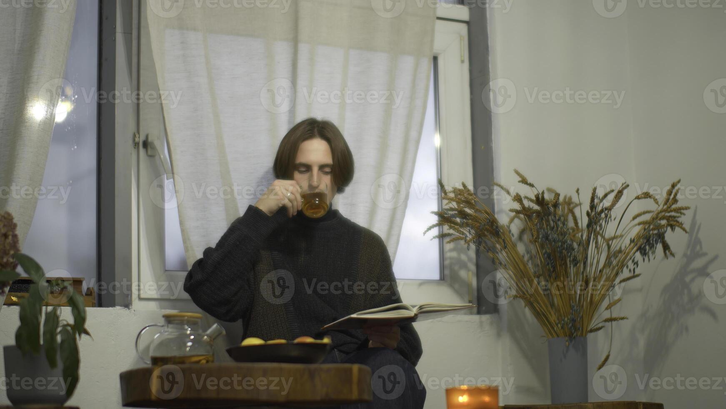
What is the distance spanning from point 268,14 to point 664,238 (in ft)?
5.15

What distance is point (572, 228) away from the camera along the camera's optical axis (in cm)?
242

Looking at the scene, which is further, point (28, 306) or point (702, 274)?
point (702, 274)

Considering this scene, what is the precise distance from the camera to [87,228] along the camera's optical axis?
228 cm

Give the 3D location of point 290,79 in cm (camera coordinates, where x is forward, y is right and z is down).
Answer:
(243, -26, -44)

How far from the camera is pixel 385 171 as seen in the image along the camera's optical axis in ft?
8.21

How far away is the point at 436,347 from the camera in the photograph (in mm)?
2477

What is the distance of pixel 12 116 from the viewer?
2025 mm

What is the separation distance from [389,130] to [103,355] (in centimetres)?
123

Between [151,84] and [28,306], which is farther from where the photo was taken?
[151,84]

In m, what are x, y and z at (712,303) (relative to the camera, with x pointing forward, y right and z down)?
(2.45, 1.24, 0.35)

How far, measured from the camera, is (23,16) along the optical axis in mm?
2102

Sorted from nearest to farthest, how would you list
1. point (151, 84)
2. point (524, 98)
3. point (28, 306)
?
point (28, 306) < point (151, 84) < point (524, 98)

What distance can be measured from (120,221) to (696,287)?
2.04 m

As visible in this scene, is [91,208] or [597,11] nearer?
[91,208]

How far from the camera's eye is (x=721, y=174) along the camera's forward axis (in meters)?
2.46

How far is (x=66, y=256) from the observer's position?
2.23 meters

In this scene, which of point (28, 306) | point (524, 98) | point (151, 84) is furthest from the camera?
point (524, 98)

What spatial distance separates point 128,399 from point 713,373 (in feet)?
6.72

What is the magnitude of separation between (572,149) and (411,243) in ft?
2.51

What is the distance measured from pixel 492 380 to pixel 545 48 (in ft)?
4.43

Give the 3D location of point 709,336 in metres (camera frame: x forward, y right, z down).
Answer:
(2.45, 1.23, 0.47)

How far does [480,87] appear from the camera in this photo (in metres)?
2.77
